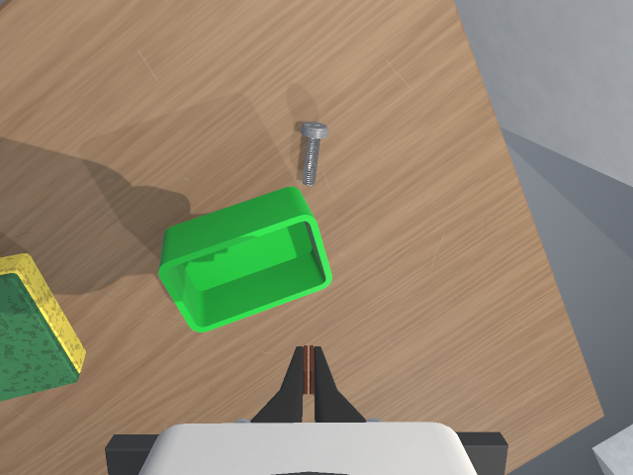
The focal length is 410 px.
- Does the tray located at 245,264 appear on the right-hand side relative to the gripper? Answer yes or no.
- no
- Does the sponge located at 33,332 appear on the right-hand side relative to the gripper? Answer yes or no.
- no
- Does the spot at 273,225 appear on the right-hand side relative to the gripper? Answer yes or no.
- no
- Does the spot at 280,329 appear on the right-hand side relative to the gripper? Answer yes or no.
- no
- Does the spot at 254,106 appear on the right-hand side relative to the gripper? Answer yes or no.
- no
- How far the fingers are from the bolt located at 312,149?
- about 4.7 inches
